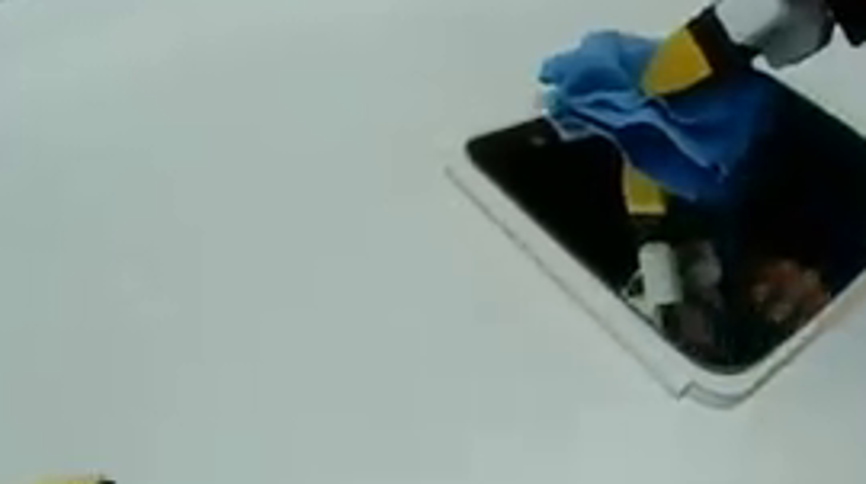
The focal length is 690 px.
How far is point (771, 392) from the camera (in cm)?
22.5
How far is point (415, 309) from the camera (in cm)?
23.8
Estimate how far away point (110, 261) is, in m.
0.235
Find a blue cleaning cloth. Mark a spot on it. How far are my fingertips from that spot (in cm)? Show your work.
Where the fingertips would meet: pixel (487, 483), depth ≈ 12.4 cm
Blue cleaning cloth: pixel (687, 142), depth ≈ 31.7 cm
Forward = object depth − fingertip depth = 31.7 − 12.4 = 19.3 cm
Right of the fingertips ≈ 9.2 cm
Down from the fingertips ≈ -8.7 cm
Distance = √(forward² + right² + down²) = √(19.3² + 9.2² + (-8.7)²) = 23.1 cm
